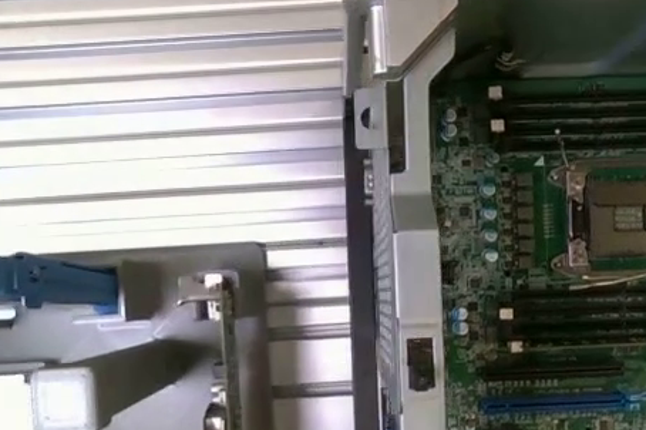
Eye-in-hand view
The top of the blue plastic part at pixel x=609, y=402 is 28 millimeters above the table.
